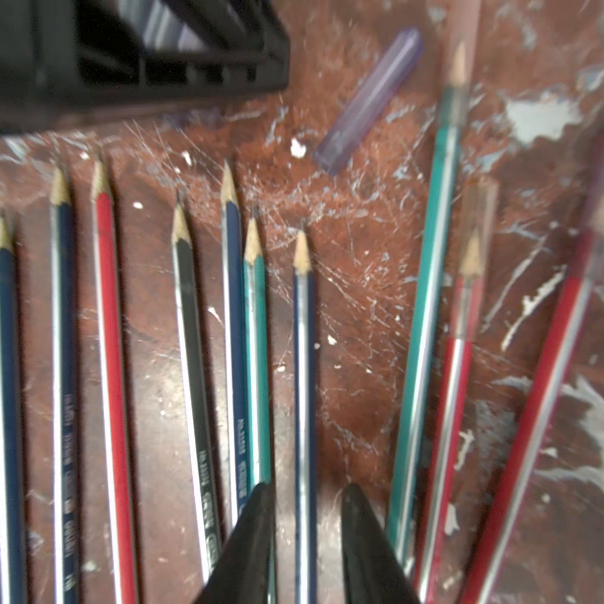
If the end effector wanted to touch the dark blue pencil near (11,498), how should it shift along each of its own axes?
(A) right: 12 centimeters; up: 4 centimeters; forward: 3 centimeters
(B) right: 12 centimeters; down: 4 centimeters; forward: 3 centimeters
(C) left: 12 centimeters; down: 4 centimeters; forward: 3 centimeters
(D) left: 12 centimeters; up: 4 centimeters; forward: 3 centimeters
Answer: C
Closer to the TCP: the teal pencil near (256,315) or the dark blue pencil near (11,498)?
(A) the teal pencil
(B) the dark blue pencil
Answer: A
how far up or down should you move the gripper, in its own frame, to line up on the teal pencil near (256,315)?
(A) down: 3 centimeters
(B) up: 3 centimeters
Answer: B
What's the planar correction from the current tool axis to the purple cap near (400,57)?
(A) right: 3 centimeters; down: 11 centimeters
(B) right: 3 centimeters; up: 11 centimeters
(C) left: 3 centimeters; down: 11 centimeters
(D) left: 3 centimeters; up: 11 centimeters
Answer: B
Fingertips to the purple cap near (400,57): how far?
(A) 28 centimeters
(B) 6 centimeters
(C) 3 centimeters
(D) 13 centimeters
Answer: D
